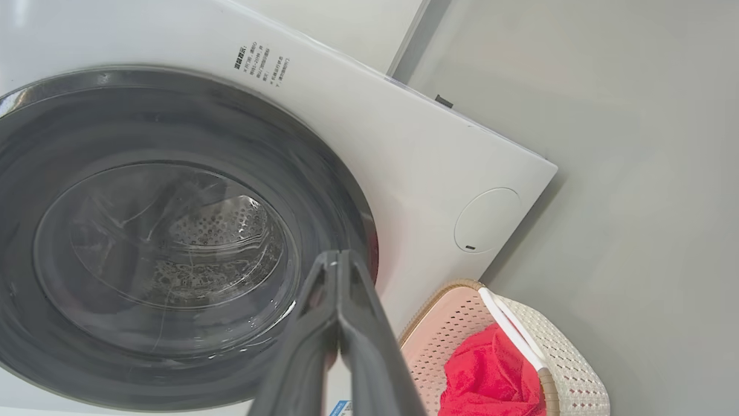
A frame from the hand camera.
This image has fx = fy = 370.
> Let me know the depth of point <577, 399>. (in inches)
Around 14.2 in
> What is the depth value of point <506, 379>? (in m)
Around 0.443 m
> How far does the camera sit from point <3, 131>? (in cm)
Around 31.0 cm
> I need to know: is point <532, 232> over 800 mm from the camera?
No
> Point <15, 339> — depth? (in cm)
Around 38.8 cm
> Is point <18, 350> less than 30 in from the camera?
Yes
